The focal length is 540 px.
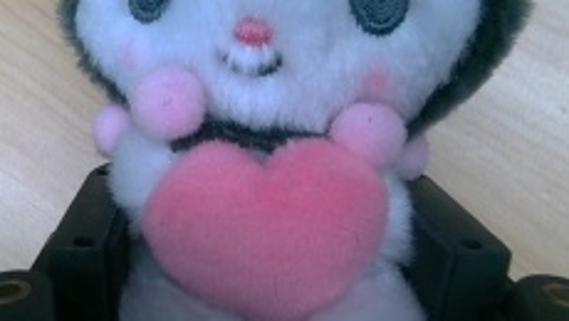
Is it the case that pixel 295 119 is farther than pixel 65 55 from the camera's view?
No

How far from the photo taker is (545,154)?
0.19m

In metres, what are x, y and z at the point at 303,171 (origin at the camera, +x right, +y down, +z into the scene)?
(0.002, 0.001, 0.070)

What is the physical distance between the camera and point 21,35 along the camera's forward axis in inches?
7.17

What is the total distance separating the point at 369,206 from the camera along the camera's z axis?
0.07 metres

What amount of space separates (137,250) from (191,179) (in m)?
0.02

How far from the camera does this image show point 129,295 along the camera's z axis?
7.9cm

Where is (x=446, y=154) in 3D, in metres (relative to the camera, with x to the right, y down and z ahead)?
(0.052, -0.002, 0.186)

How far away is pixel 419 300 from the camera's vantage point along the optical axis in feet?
0.28

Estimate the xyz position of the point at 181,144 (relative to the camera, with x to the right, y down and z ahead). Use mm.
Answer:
(-14, -2, 74)

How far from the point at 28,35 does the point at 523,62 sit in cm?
16.8

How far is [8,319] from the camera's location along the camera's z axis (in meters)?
0.06

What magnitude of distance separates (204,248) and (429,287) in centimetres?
3.5

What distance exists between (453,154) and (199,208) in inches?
5.29

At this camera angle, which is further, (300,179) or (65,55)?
(65,55)

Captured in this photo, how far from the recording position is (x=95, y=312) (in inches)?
2.88

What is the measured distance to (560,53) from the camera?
188 mm

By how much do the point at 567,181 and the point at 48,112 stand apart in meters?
0.18

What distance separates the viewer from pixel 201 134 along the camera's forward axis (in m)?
0.07

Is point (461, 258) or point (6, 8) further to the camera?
point (6, 8)
